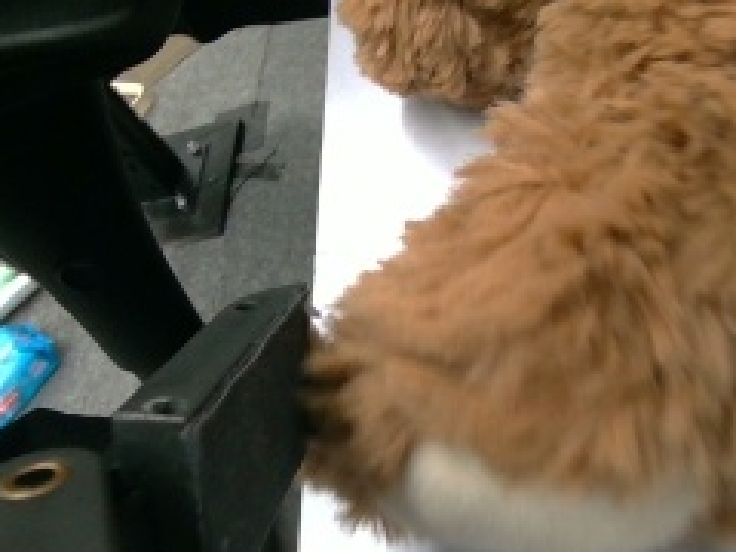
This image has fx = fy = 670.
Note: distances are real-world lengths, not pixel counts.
Pixel (62, 90) lies at a distance from pixel (182, 154) of about 115 centimetres.
Pixel (590, 200) lies at a distance from pixel (363, 486) of about 5 centimetres.
Pixel (660, 470) lies at a distance from pixel (29, 231) of about 33 centimetres.
